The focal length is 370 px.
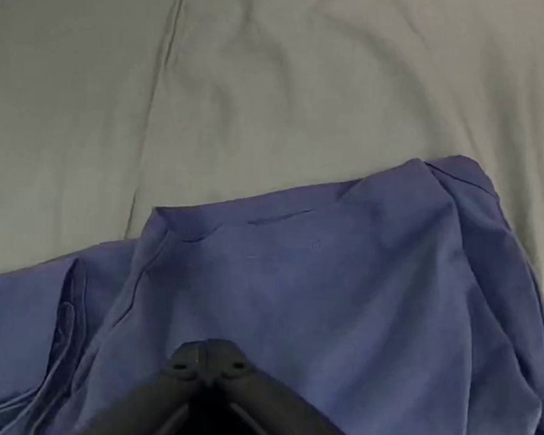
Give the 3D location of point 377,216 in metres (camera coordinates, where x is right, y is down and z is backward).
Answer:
(0.049, 0.000, -0.169)

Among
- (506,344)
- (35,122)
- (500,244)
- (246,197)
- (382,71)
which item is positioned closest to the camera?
(506,344)

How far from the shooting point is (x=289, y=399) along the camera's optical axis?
8.2cm

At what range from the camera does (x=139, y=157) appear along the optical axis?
246 mm

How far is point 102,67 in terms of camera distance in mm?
321

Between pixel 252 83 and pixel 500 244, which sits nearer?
pixel 500 244

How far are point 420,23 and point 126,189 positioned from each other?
27.2 centimetres

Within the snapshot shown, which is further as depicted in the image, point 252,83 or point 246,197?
point 252,83

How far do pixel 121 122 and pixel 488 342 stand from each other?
27.9cm

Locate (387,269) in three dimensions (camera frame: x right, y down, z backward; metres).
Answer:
(0.050, 0.022, -0.155)

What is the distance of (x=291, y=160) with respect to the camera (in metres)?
0.222

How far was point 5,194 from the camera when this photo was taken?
257 mm

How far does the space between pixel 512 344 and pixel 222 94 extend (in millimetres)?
238

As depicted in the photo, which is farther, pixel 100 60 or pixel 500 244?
pixel 100 60

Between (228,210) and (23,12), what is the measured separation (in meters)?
0.673

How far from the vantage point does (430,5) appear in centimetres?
28.5

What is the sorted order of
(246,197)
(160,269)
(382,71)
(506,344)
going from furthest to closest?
(382,71) → (246,197) → (160,269) → (506,344)

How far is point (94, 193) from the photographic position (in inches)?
9.31

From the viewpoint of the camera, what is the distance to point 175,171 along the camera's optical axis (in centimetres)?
23.3

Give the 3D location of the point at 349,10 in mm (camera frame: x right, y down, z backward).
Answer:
(76, -181, -295)

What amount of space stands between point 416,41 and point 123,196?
251mm

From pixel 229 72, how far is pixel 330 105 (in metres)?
0.089

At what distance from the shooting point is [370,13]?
28.9cm
